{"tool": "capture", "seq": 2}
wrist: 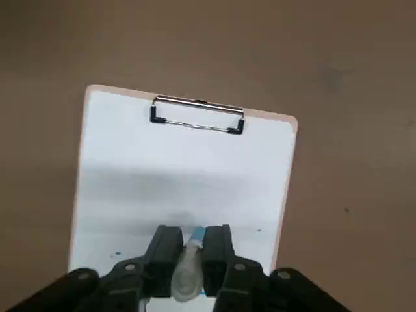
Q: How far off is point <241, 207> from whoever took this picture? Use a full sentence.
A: Judging by eye, point <241, 207> is 27 cm from the camera.
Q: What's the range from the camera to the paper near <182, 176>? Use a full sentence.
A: The paper near <182, 176> is at a depth of 26 cm.
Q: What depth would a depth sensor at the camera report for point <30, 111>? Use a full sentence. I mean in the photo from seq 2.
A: The distance from the camera to point <30, 111> is 23 cm.
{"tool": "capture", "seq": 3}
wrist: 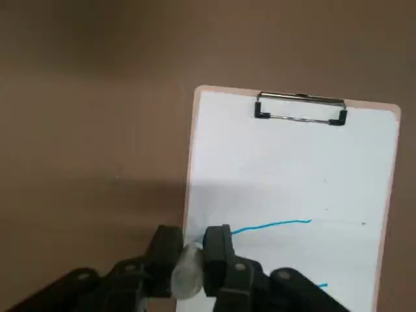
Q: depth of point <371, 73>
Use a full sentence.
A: From where the picture was taken, point <371, 73> is about 27 cm away.
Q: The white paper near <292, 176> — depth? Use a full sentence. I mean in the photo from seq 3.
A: Looking through the camera, the white paper near <292, 176> is about 26 cm away.
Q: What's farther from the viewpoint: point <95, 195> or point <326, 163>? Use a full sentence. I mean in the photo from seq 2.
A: Of point <95, 195> and point <326, 163>, the more remote from the camera is point <326, 163>.
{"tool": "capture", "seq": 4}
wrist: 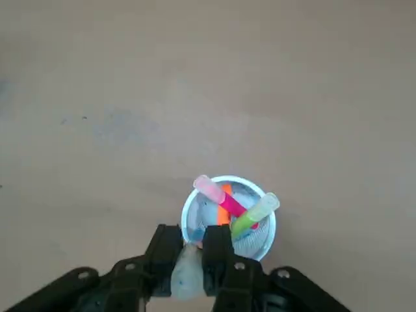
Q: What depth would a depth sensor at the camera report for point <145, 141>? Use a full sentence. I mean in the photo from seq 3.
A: Along the camera's viewing axis, point <145, 141> is 26 cm out.
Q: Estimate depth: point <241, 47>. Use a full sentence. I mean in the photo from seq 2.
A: Relative to the camera, point <241, 47> sits at a depth of 26 cm.
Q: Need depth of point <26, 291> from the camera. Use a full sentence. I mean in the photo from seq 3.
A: Point <26, 291> has a depth from the camera of 26 cm.
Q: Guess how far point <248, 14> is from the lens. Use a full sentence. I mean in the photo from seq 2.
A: The image puts point <248, 14> at a depth of 26 cm.
